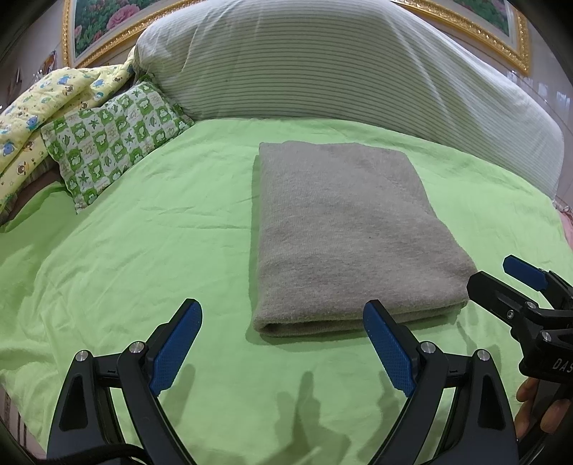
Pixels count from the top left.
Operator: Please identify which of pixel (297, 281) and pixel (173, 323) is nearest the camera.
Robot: pixel (173, 323)
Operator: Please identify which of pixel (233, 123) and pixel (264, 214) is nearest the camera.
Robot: pixel (264, 214)
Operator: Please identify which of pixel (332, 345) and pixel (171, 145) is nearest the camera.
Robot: pixel (332, 345)
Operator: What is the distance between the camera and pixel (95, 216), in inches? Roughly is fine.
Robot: 12 inches
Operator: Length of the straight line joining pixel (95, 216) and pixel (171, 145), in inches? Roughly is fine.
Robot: 9 inches
